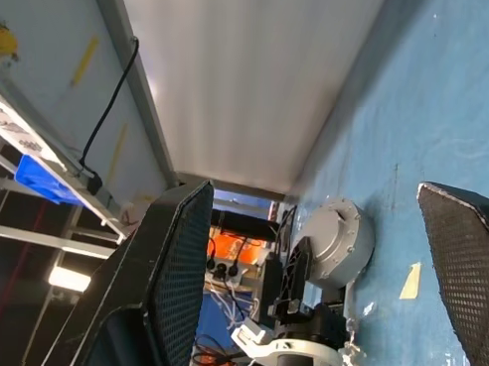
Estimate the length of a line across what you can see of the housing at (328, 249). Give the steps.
Physical span ≈ 7.8 cm
Edge pixels: (310, 269), (362, 214)
Span in pixels = √((362 - 310)² + (269 - 214)²) = 76 px
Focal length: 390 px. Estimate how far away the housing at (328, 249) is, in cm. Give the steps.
Depth = focal length × physical span / span in pixels = 390 × 7.8 / 76 = 40.0 cm
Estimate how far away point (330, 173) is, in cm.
73.4
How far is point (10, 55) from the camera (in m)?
0.402
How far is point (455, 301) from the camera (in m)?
0.084
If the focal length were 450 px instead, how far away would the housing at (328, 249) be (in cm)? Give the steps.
Depth = focal length × physical span / span in pixels = 450 × 7.8 / 76 = 46.2 cm
